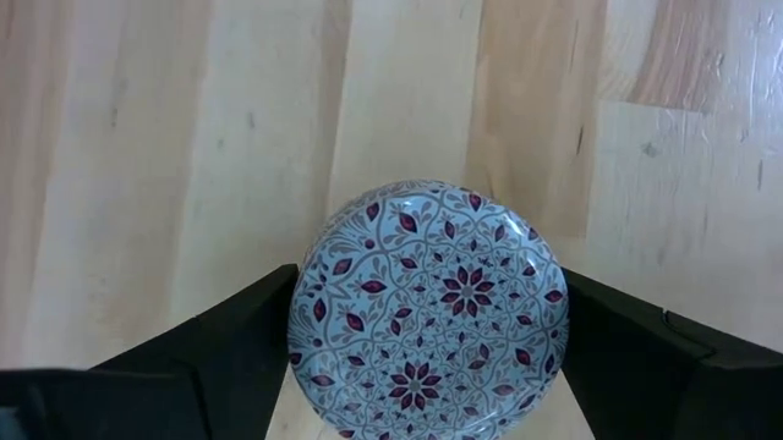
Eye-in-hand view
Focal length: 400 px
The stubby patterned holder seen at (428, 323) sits 2.5 centimetres from the gripper's fingertips.
